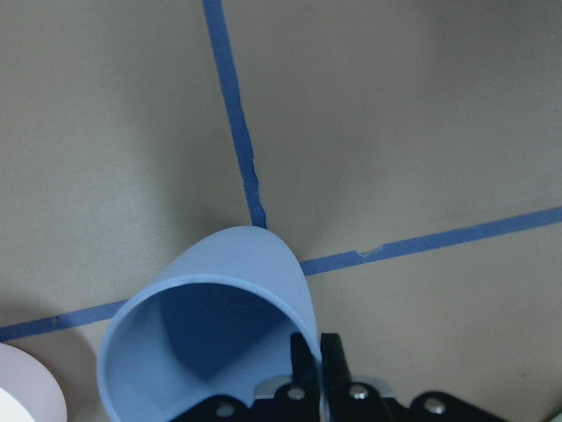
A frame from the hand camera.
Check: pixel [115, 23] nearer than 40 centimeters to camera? Yes
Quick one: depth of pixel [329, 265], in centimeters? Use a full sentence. The estimated depth of pixel [329, 265] from the camera is 25.2 centimeters.
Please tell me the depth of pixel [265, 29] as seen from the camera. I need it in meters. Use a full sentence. In camera coordinates, pixel [265, 29] has a depth of 0.220 meters.
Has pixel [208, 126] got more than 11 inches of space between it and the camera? No
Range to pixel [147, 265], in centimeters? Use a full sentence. The z-distance from the camera to pixel [147, 265] is 24.7 centimeters.
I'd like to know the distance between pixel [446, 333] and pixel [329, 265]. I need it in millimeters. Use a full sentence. The Euclidean distance from pixel [446, 333] to pixel [329, 265] measures 92 millimeters.
